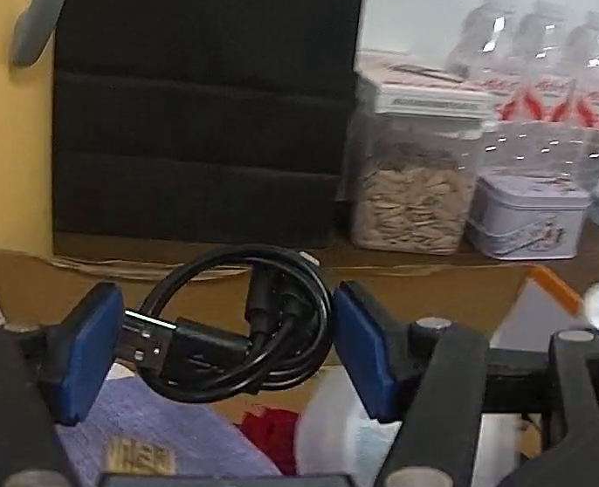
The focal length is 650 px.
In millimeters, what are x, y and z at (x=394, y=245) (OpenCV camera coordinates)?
(79, 3, 544)

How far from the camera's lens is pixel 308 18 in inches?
18.27

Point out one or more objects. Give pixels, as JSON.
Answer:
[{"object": "coiled black USB cable", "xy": [234, 325]}]

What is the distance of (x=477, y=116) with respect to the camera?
480mm

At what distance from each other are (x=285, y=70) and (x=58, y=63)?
0.17 meters

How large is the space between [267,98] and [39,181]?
0.612ft

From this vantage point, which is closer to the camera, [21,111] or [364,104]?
[21,111]

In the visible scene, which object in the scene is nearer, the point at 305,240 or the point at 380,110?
the point at 380,110

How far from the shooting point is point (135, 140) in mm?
483

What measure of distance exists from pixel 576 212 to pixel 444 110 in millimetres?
189

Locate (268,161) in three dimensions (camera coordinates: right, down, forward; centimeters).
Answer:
(-2.4, -6.3, 50.6)

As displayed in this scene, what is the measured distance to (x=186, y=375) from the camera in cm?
14.7

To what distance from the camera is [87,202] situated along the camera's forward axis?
1.621ft

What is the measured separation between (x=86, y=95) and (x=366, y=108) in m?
0.21

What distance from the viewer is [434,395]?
0.287 ft

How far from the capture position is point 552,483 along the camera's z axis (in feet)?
0.21

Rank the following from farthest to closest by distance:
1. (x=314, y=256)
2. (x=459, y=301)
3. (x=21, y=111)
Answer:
(x=314, y=256)
(x=459, y=301)
(x=21, y=111)

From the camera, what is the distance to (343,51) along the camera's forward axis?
1.560 ft
